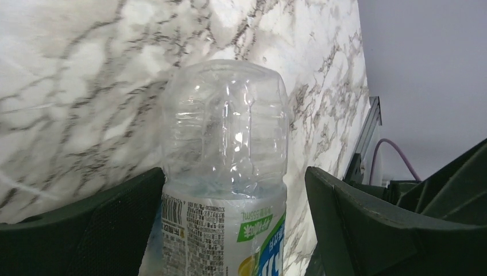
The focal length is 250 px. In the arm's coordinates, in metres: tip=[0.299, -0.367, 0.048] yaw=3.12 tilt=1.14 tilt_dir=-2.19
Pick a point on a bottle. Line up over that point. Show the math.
Bottle: at (224, 126)
Going straight down, the gripper lands at: (192, 167)
Error right in the picture ~ -0.006 m (as if seen from straight overhead; perspective puts the point's pixel right of the landing spot)
Error up in the picture ~ 0.027 m
Picture right, in the arm's axes = (cos(yaw), sin(yaw)) = (cos(3.12), sin(3.12)) = (-1.000, 0.022)
Picture up, in the arm's axes = (-sin(yaw), cos(yaw)) = (-0.022, -1.000)
Move = error right * picture right + error up * picture up = -0.006 * (-1.000, 0.022) + 0.027 * (-0.022, -1.000) = (0.005, -0.027) m
New position = tip + move = (0.299, -0.367) + (0.005, -0.027) = (0.304, -0.394) m
Distance to move = sqrt(0.005**2 + (-0.027)**2) = 0.027 m
Already lined up (within 0.02 m)? 0.027 >= 0.02, so no
